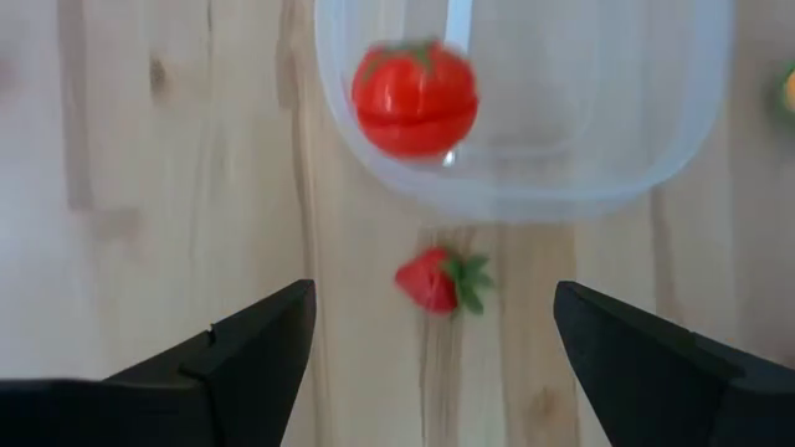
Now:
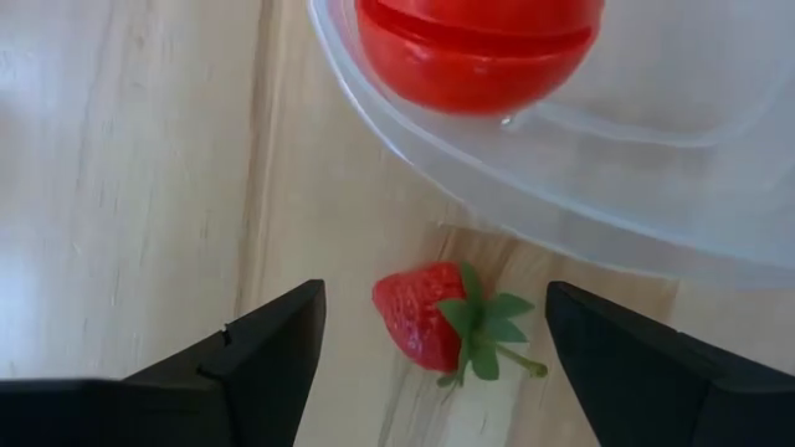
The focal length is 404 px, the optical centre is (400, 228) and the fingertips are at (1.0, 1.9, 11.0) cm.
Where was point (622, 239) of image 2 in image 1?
[531, 205]
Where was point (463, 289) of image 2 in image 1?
[449, 260]
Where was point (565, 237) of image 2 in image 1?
[499, 212]
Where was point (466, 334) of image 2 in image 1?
[457, 283]
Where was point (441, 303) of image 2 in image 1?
[437, 271]
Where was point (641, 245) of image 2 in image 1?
[542, 206]
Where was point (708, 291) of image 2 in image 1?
[588, 225]
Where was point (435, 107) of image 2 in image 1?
[404, 156]
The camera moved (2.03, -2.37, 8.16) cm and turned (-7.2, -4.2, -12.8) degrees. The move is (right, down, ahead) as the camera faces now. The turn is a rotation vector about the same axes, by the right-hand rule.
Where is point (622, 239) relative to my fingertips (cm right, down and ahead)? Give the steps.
In image 1: (531, 205)
Lens distortion: small
With the camera's turn undone = (531, 205) rotated by (7.2, 4.2, 12.8) degrees = (574, 187)
Disparity in y = 187 - 239 = -52 px
Pixels from centre = 187 - 228 = -41 px
Depth = (focal length × move down - pixels from centre × move ahead) / disparity = (404 × (-2.37) - (-41) × 8.16) / (-52) = (-957.48 - (-334.56)) / (-52) = -622.92 / (-52) = 12.0 cm
Right of the camera = (x - centre x) × depth / focal length = (622 - 400) × 12.0 / 404 = 6.6 cm
Down from the camera = (y - centre y) × depth / focal length = (239 - 228) × 12.0 / 404 = 0.3 cm
From the fingertips = (right, down, depth) - fingertips = (6.6, 0.3, 12.0) - (1.0, 1.9, 11.0) = (5.6, -1.6, 1.0) cm
Is that point where the fingertips would close? no
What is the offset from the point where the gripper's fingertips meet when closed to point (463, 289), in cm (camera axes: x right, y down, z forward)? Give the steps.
In image 1: (449, 260)
Lens distortion: small
With the camera's turn undone = (449, 260) rotated by (7.2, 4.2, 12.8) degrees = (476, 223)
Disparity in y = 223 - 289 = -66 px
Pixels from centre = 223 - 228 = -5 px
Depth = (focal length × move down - pixels from centre × move ahead) / disparity = (404 × (-2.37) - (-5) × 8.16) / (-66) = (-957.48 - (-40.8)) / (-66) = -916.68 / (-66) = 13.9 cm
Right of the camera = (x - centre x) × depth / focal length = (463 - 400) × 13.9 / 404 = 2.2 cm
Down from the camera = (y - centre y) × depth / focal length = (289 - 228) × 13.9 / 404 = 2.1 cm
From the fingertips = (right, down, depth) - fingertips = (2.2, 2.1, 13.9) - (1.0, 1.9, 11.0) = (1.2, 0.2, 2.9) cm
Is that point where the fingertips would close? no
